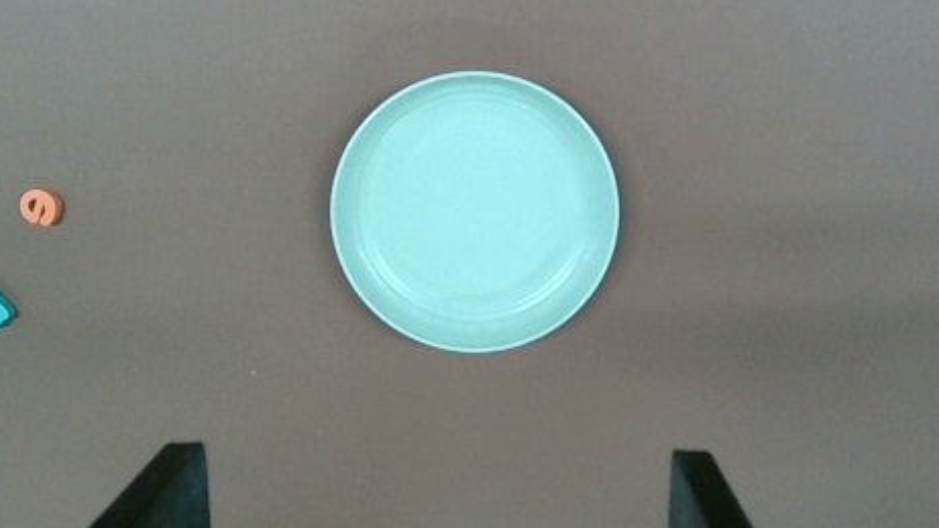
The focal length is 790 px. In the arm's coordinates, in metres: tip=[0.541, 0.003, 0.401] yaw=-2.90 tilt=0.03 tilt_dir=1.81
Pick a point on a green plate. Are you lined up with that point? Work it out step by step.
Green plate: pixel (477, 196)
Where the gripper would land: (477, 178)
Error right in the picture: about 0.000 m
Error up in the picture: about -0.013 m
Picture right, in the arm's axes = (cos(yaw), sin(yaw)) = (cos(-2.90), sin(-2.90)) = (-0.971, -0.239)
Picture up, in the arm's axes = (-sin(yaw), cos(yaw)) = (0.239, -0.971)
Move = error right * picture right + error up * picture up = 0.000 * (-0.971, -0.239) + (-0.013) * (0.239, -0.971) = (-0.003, 0.013) m
New position = tip + move = (0.541, 0.003) + (-0.003, 0.013) = (0.538, 0.016) m
Length of the move = sqrt((-0.003)^2 + 0.013^2) = 0.013 m
Lined up (within 0.02 m)? 0.013 < 0.02, so yes
